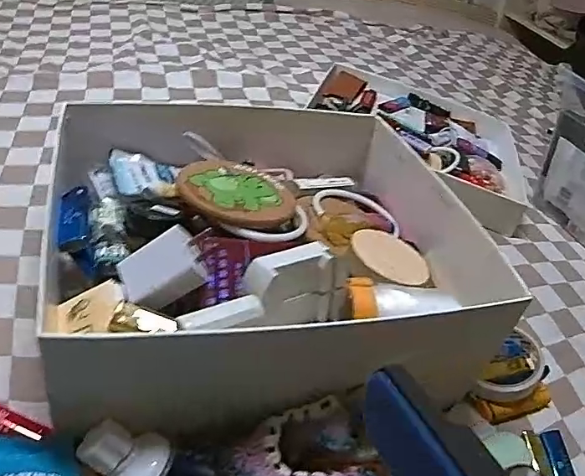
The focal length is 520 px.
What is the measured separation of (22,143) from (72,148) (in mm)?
164

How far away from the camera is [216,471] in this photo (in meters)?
0.269

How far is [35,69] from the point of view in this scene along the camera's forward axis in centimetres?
66.6

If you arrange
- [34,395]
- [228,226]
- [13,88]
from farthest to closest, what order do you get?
[13,88] > [228,226] > [34,395]

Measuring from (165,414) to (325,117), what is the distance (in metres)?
0.320

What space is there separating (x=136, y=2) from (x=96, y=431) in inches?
39.45

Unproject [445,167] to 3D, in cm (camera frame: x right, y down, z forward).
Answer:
(21.2, -9.2, 67.5)

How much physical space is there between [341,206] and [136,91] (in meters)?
0.370

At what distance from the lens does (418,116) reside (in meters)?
0.788

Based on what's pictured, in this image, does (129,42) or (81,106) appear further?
(129,42)

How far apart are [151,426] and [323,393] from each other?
10.2 centimetres

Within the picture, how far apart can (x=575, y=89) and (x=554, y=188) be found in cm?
14.4

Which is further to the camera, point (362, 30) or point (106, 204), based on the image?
point (362, 30)

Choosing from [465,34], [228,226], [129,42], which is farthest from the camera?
[465,34]

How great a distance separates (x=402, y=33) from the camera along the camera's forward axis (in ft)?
4.012

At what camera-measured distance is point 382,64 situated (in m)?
1.006

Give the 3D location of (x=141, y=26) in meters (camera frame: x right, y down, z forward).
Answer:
(-0.273, -0.406, 0.892)

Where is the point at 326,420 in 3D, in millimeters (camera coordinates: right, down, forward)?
(24, 106, 291)

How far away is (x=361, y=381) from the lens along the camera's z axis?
0.999 ft

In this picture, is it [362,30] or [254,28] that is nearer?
[254,28]

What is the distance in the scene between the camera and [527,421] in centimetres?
38.1

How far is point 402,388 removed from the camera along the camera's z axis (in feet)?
0.347

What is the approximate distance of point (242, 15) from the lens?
1.071 meters
